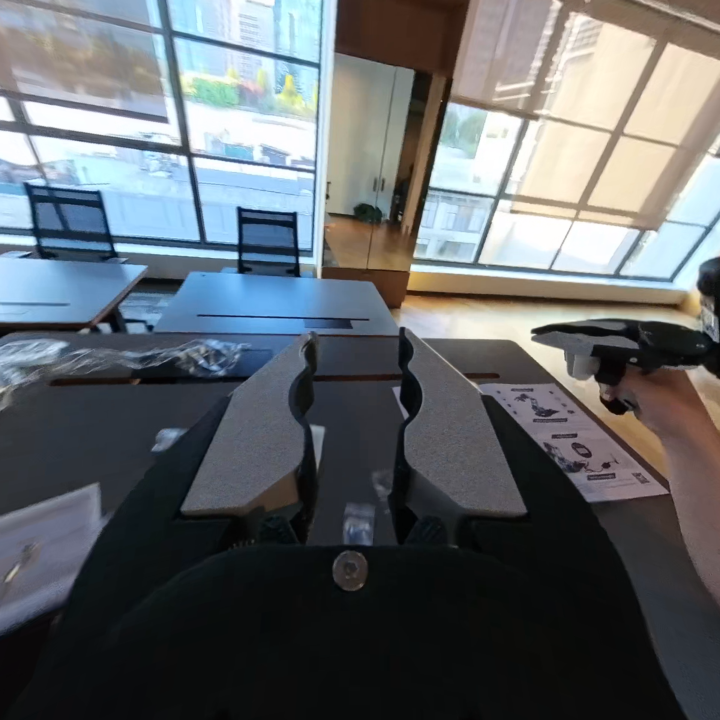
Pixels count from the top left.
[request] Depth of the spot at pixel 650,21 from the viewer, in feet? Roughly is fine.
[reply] 9
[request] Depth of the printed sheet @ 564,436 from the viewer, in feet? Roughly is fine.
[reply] 2
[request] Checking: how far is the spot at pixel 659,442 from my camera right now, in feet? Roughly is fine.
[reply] 7
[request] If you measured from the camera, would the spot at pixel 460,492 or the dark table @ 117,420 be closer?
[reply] spot at pixel 460,492
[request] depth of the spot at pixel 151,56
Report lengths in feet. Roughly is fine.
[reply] 8
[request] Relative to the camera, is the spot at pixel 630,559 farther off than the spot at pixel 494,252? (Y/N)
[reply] N.
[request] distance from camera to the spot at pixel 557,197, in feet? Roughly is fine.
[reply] 12
